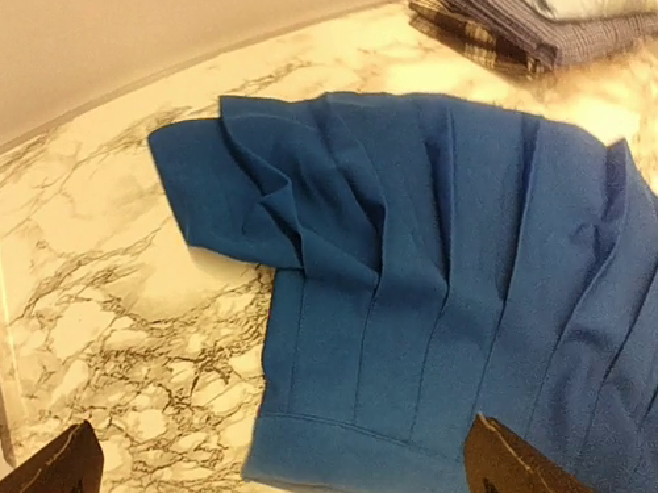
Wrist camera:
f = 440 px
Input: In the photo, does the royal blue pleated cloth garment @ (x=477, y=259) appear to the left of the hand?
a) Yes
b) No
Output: b) No
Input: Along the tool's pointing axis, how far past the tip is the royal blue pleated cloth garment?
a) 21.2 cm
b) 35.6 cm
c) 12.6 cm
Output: a) 21.2 cm
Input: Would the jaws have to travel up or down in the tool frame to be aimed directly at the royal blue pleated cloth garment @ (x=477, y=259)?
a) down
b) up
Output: a) down
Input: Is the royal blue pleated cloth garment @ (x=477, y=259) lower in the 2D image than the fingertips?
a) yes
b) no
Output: b) no
